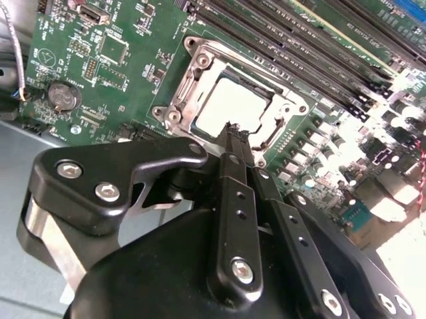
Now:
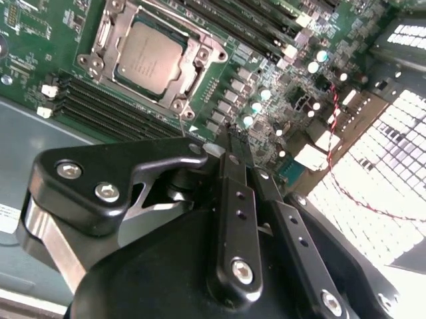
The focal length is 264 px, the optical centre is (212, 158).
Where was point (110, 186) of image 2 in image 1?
on the gripper
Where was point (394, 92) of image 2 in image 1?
out of view
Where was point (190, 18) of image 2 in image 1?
[275, 73]
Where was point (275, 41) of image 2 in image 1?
[359, 96]
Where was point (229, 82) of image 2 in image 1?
[306, 133]
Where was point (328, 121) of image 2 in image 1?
[406, 173]
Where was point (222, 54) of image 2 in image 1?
[303, 107]
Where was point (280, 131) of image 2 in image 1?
[354, 182]
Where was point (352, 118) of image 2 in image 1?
out of view
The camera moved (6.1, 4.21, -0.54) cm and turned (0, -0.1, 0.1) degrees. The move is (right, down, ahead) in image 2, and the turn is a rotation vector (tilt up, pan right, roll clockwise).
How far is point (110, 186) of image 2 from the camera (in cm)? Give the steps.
Same point in image 1: it moves with the camera, so can't triangulate
Depth by eye ≈ 7.4 cm
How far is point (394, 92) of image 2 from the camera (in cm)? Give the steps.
Same point in image 1: out of view, so can't triangulate
Depth by eye ≈ 18.3 cm
